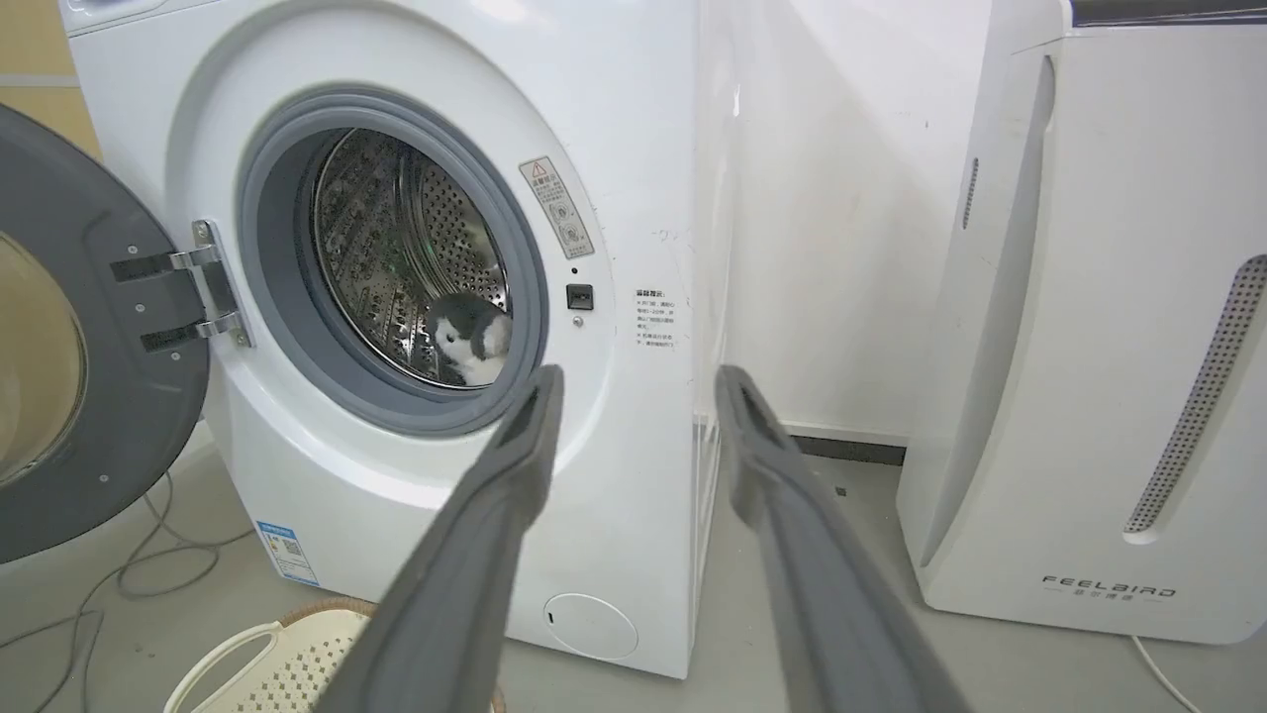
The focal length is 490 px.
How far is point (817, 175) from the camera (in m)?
0.761
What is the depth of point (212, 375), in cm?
55.8
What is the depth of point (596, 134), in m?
0.336
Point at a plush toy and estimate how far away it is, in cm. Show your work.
Pixel: (468, 323)
Edge pixels: (451, 369), (483, 299)
Size in the image = sqrt((483 - 451)**2 + (369 - 299)**2) = 77 px
Physical size ~ 10.2 cm
Distance from the camera = focal length * physical size / size in the image = 490 * 10.2 / 77 = 64.9 cm
